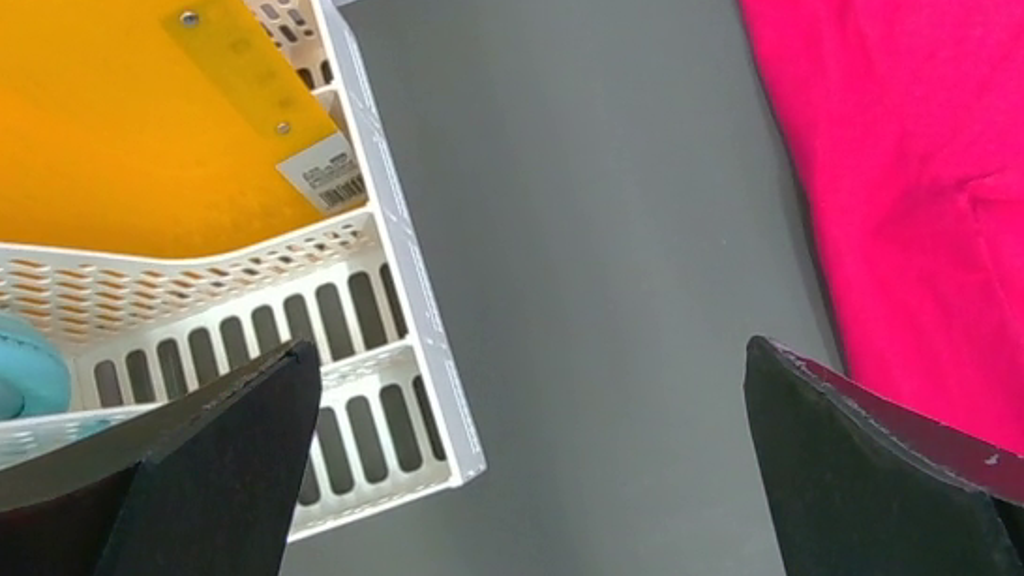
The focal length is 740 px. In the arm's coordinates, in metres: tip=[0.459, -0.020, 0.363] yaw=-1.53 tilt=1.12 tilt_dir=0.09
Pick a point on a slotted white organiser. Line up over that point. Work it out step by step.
Slotted white organiser: pixel (145, 327)
Where the gripper would land: (584, 420)
Error right in the image ~ -0.299 m
Error up in the image ~ 0.061 m
Image right, in the arm's axes = (cos(yaw), sin(yaw)) = (cos(-1.53), sin(-1.53)) = (0.041, -0.999)
Image up, in the arm's axes = (-sin(yaw), cos(yaw)) = (0.999, 0.041)
Move = error right * image right + error up * image up = -0.299 * (0.041, -0.999) + 0.061 * (0.999, 0.041) = (0.049, 0.301) m
Goal = tip + move = (0.459, -0.020) + (0.049, 0.301) = (0.508, 0.281) m
Length of the move = sqrt(0.049**2 + 0.301**2) = 0.305 m
Lined up already (within 0.02 m)? 0.305 >= 0.02, so no
